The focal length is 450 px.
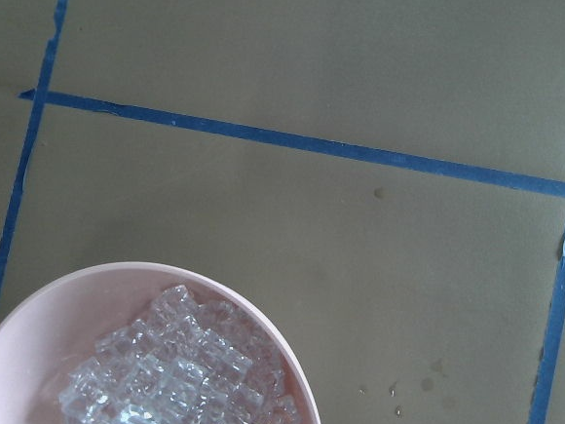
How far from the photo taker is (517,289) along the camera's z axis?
301 mm

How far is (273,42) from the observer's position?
33.4cm

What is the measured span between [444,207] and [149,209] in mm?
215

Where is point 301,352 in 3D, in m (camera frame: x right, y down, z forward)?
(0.013, 0.099, 0.319)

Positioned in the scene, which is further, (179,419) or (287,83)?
(287,83)

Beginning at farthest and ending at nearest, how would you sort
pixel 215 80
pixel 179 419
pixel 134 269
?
pixel 215 80 > pixel 179 419 > pixel 134 269

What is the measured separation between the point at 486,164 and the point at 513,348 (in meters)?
0.125

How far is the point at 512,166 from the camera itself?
12.01 inches

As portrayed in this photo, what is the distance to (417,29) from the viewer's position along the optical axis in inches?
12.56

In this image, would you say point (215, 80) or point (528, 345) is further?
point (215, 80)

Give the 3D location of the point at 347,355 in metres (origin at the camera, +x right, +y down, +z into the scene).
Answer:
(0.045, 0.100, 0.315)

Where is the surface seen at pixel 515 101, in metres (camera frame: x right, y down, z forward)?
(0.160, -0.076, 0.307)

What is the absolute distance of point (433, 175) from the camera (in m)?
0.312

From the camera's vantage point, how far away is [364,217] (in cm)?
31.8

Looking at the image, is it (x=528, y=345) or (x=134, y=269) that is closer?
(x=134, y=269)

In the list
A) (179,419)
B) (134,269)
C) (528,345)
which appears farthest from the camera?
(528,345)

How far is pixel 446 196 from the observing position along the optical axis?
31.0 cm

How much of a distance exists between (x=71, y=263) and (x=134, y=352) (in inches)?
3.96

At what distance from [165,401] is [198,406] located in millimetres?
21

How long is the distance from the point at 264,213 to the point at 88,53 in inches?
7.49

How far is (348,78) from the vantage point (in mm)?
324

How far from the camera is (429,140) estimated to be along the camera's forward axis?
1.030 feet

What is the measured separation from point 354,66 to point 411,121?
57 millimetres
